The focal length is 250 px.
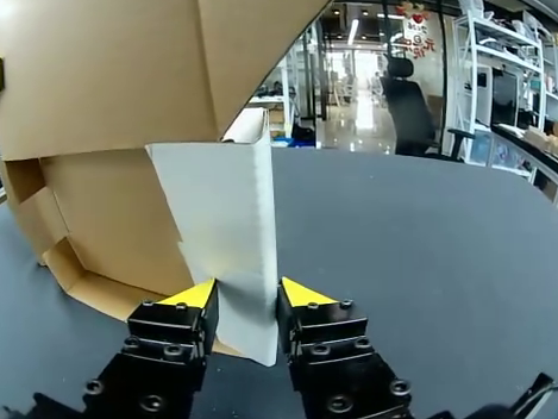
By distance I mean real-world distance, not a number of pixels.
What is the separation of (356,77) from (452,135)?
1.725 m

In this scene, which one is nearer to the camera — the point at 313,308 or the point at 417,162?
the point at 313,308

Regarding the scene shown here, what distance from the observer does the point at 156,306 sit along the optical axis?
0.260 ft

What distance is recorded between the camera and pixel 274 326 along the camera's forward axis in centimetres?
11.3

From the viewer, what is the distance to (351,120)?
352.6 centimetres

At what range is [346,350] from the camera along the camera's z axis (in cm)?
6.9

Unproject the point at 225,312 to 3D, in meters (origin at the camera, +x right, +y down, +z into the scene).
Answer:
(-0.026, 0.053, 0.118)

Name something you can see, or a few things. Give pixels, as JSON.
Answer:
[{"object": "brown box", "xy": [106, 50]}]

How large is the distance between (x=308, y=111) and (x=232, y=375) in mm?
2580

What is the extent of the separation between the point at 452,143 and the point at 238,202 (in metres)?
3.150

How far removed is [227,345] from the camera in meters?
0.140

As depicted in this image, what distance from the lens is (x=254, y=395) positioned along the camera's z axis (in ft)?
0.364

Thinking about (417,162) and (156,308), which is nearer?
(156,308)

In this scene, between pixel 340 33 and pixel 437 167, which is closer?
pixel 437 167

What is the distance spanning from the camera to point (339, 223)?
0.264 metres

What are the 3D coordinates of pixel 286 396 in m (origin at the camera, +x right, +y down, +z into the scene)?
(0.007, 0.104, 0.110)

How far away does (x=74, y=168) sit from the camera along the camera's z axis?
0.127 meters

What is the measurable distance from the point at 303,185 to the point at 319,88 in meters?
2.399
